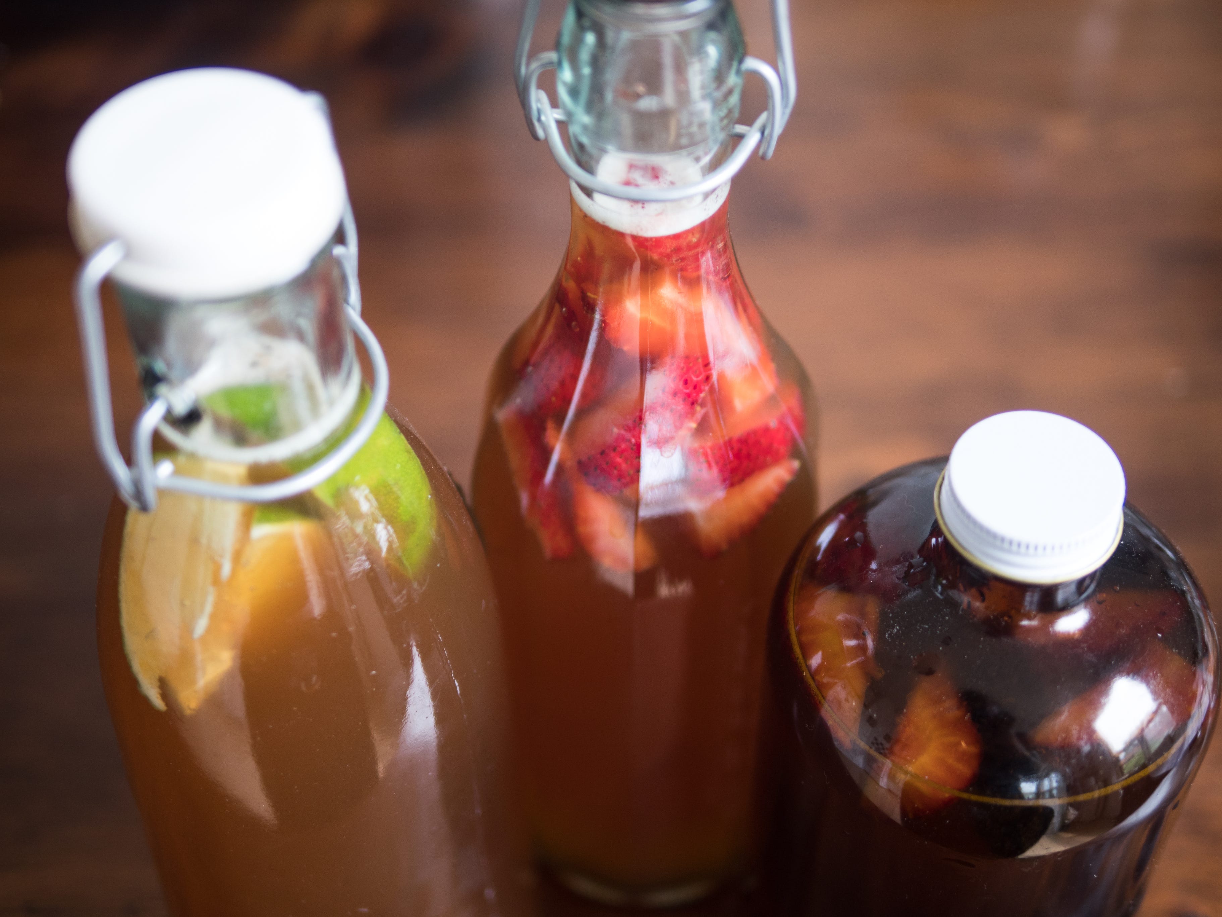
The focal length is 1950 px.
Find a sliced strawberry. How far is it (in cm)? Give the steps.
Location: (1127, 706)
Endpoints: (1038, 744), (1195, 675)
Size in pixels = √((1195 − 1038)² + (744 − 675)²) = 171 px
Physical size ≈ 2.8 cm
Depth = focal length × physical size / size in pixels = 1950 × 2.8 / 171 = 31.9 cm
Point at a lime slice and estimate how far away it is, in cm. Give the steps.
Location: (354, 486)
Endpoints: (223, 390), (433, 535)
Size in pixels = √((433 − 223)² + (535 − 390)²) = 255 px
Physical size ≈ 4.2 cm
Depth = focal length × physical size / size in pixels = 1950 × 4.2 / 255 = 32.1 cm
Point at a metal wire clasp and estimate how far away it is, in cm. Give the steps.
Location: (157, 410)
Endpoints: (91, 400), (389, 390)
Size in pixels = √((389 − 91)² + (400 − 390)²) = 298 px
Physical size ≈ 4.3 cm
Depth = focal length × physical size / size in pixels = 1950 × 4.3 / 298 = 28.1 cm
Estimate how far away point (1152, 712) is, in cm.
32.2
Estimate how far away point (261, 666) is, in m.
0.32
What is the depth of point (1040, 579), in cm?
30.8
